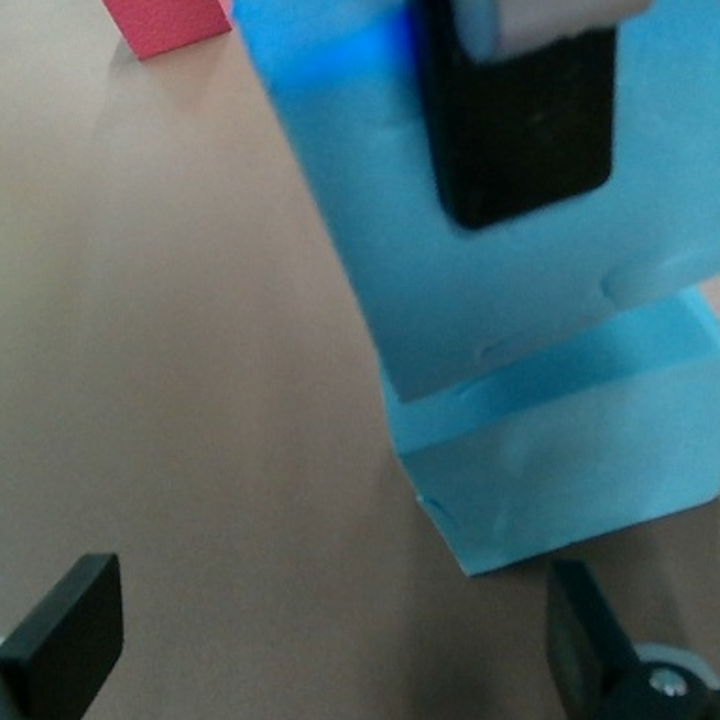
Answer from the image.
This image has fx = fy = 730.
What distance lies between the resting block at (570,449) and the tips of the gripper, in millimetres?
61
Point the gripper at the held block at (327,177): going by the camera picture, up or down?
up
